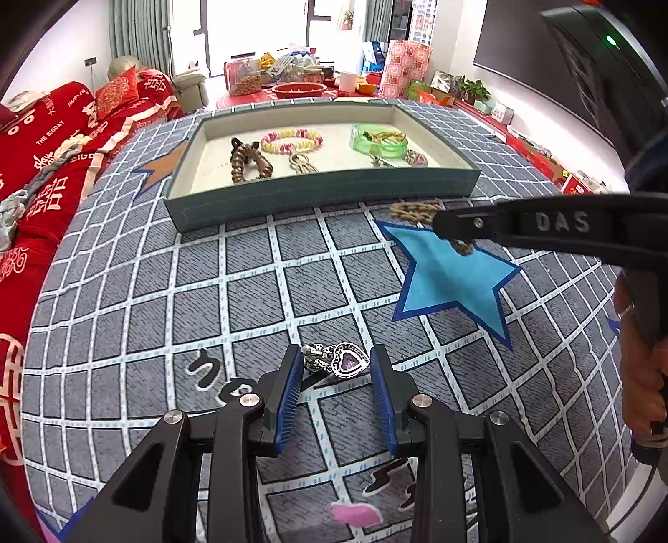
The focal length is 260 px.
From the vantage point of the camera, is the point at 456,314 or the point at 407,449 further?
the point at 456,314

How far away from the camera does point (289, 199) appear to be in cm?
19.0

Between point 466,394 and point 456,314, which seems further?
point 456,314

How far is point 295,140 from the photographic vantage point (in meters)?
0.275

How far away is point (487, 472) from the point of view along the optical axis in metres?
0.050

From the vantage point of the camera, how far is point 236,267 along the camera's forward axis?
0.543ft

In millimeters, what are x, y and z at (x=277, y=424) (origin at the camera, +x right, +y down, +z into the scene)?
(-18, 43, 70)

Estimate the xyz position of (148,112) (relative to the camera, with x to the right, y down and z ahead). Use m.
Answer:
(-1.207, -1.109, 1.026)

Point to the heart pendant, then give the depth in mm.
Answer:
[340,359], 127 mm

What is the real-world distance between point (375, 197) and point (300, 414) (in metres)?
0.178

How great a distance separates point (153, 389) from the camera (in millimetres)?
113

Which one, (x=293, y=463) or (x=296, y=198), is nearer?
(x=293, y=463)

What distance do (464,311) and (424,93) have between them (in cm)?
250.8

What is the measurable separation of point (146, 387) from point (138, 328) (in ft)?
0.138

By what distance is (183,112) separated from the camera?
1630 millimetres

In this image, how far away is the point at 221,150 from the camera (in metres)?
0.263

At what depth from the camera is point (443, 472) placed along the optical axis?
47mm

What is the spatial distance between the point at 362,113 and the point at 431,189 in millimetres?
204
